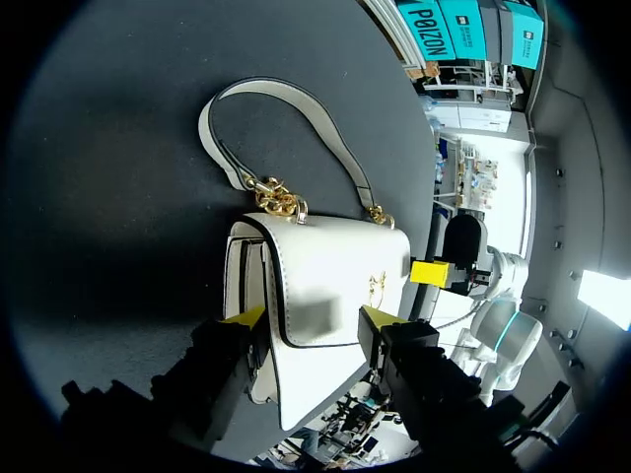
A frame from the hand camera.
Let me know the depth of the strap at pixel (312, 107). [inches] Use a full sentence.
The estimated depth of the strap at pixel (312, 107) from the camera is 5.4 inches.
Next, the distance between the bag at pixel (325, 286) and the strap at pixel (312, 107). [inches] Use a full sentence.
Going straight from the bag at pixel (325, 286) to the strap at pixel (312, 107) covers 5.0 inches.
Along the viewing direction, how far away is the bag at pixel (325, 286)? [inches] Use a full sentence.
The distance between the camera and the bag at pixel (325, 286) comes out to 4.5 inches.
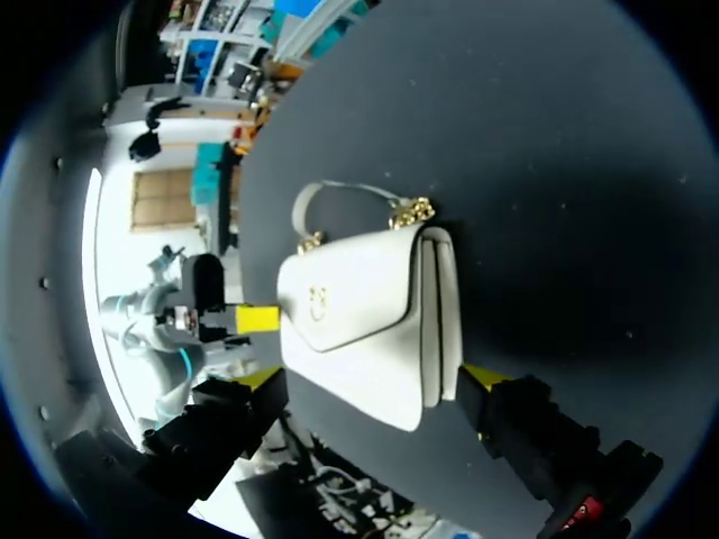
Let me know the depth of the clasp at pixel (317, 301). [inches] Use a full sentence.
The estimated depth of the clasp at pixel (317, 301) from the camera is 7.7 inches.
Next, the distance between the bag at pixel (360, 316) and the clasp at pixel (317, 301). [inches] Use a full sentence.
Going straight from the bag at pixel (360, 316) to the clasp at pixel (317, 301) covers 2.2 inches.
Along the viewing direction, how far away is the links at pixel (415, 209)? [inches] Use a full sentence.
The distance between the camera and the links at pixel (415, 209) comes out to 6.6 inches.
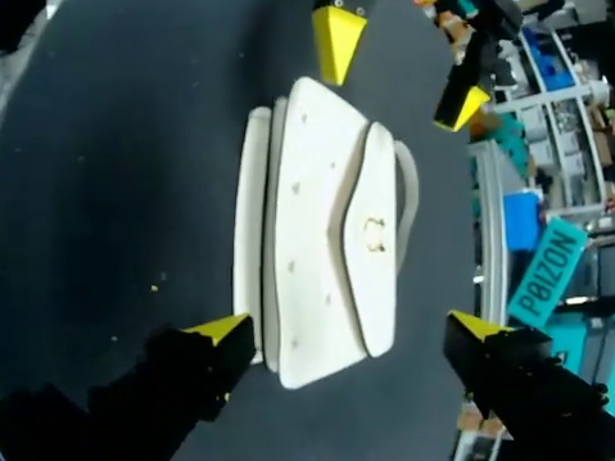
Let me know the depth of the strap at pixel (407, 191). [inches] Use a full sentence.
The estimated depth of the strap at pixel (407, 191) from the camera is 12.9 inches.
Next, the distance between the point at (292, 96) and the point at (546, 285). [inches] Use a full sentence.
Going straight from the point at (292, 96) to the point at (546, 285) covers 34.9 inches.
Along the viewing direction, how far away is the point at (239, 25)? [inches] Use a full sentence.
The distance between the camera and the point at (239, 25) comes out to 7.5 inches.
